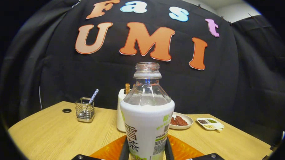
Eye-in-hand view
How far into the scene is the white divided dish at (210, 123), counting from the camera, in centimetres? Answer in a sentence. The picture puts the white divided dish at (210, 123) at a depth of 39.8 cm.
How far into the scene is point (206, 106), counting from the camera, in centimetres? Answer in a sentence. The picture puts point (206, 106) at a depth of 70.4 cm.
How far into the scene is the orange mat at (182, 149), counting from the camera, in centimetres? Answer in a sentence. The picture puts the orange mat at (182, 149) at a depth of 8.0 cm.
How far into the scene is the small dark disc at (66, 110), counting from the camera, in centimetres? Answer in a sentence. The picture puts the small dark disc at (66, 110) at a depth of 38.9 cm.
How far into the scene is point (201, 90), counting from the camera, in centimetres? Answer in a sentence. The picture puts point (201, 90) at a depth of 69.3 cm.
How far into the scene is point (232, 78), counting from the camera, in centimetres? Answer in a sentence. The picture puts point (232, 78) at a depth of 74.1 cm.
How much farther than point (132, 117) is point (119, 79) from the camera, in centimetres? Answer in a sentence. From the viewpoint, point (119, 79) is farther than point (132, 117) by approximately 54.6 cm.
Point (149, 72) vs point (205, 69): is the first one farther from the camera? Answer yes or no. No
